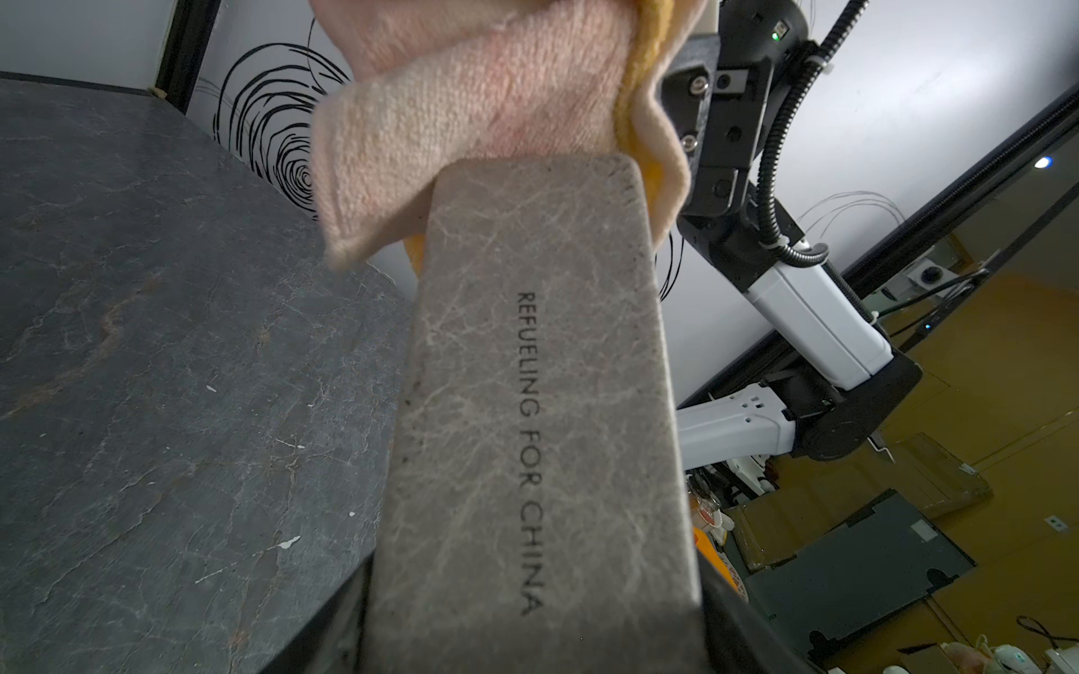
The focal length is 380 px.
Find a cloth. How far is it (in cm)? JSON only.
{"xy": [481, 78], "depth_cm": 10.1}
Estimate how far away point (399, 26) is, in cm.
10.4
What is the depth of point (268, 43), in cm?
57.6
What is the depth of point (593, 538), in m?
0.078
